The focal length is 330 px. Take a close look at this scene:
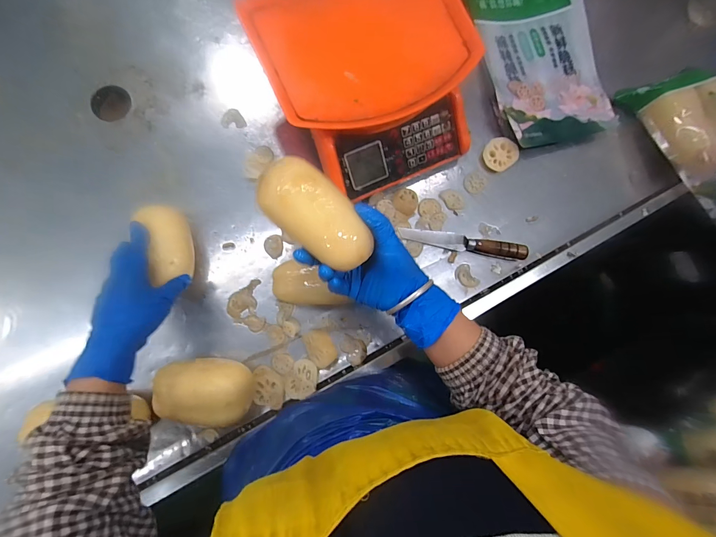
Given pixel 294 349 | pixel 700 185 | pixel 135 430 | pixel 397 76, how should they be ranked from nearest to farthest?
pixel 135 430
pixel 397 76
pixel 294 349
pixel 700 185

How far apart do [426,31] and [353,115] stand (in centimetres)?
16.0

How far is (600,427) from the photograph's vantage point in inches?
11.51

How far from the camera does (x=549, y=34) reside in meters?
0.59

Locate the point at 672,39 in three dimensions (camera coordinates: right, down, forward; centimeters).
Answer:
(65.2, -47.6, 68.6)

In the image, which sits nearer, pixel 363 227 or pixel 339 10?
pixel 363 227

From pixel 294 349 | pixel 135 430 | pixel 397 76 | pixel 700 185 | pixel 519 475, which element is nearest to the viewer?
pixel 519 475

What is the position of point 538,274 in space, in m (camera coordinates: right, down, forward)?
(0.286, 0.010, 0.523)

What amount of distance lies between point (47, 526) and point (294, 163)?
0.36m

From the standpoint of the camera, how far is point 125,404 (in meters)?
0.34

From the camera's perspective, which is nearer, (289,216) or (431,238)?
(289,216)

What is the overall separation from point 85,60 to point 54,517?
23.97 inches

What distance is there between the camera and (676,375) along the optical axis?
617 millimetres

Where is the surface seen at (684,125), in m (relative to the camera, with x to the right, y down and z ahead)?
(0.548, -0.240, 0.554)

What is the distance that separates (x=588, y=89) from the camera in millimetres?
583

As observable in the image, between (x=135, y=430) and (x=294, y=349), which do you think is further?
(x=294, y=349)

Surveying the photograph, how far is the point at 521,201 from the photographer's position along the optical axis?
56.4cm

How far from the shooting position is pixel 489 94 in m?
0.58

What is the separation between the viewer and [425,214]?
53.7cm

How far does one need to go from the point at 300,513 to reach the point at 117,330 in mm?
279

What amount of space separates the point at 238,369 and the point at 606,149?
71.9 cm

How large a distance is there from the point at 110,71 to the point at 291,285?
1.467ft

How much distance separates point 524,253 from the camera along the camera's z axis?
1.700ft
